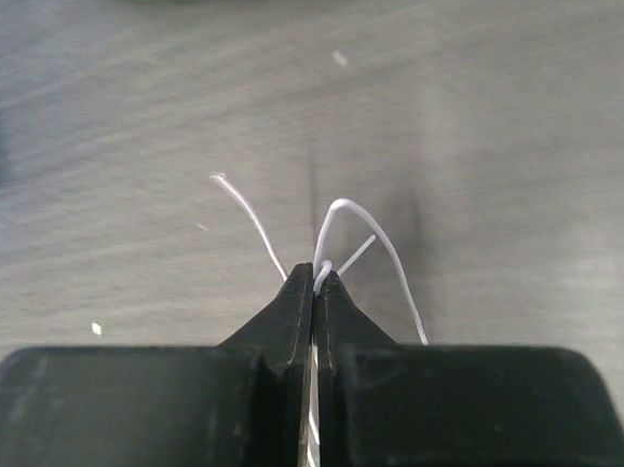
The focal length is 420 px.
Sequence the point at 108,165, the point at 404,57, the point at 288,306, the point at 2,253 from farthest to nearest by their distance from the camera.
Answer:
the point at 2,253, the point at 108,165, the point at 404,57, the point at 288,306

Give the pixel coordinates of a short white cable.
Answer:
(341, 202)

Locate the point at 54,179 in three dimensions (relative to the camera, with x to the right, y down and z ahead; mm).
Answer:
(-133, -28, 220)

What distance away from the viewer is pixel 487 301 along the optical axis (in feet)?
0.48

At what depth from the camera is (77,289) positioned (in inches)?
8.56

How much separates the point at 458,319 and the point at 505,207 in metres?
0.04

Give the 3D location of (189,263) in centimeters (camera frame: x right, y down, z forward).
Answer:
(-5.5, 1.4, 19.2)

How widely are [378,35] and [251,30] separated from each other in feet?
0.18

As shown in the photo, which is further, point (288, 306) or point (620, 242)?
point (620, 242)

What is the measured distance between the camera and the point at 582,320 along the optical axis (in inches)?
5.37

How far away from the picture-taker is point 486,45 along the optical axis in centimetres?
14.4

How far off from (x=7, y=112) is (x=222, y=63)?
13.7cm

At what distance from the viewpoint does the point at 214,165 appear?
0.608 ft

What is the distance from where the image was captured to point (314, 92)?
16.7cm

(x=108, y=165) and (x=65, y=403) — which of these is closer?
(x=65, y=403)

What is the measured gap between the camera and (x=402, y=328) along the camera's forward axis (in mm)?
158

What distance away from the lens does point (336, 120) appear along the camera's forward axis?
16.4cm

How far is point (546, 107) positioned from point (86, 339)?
22.9 cm
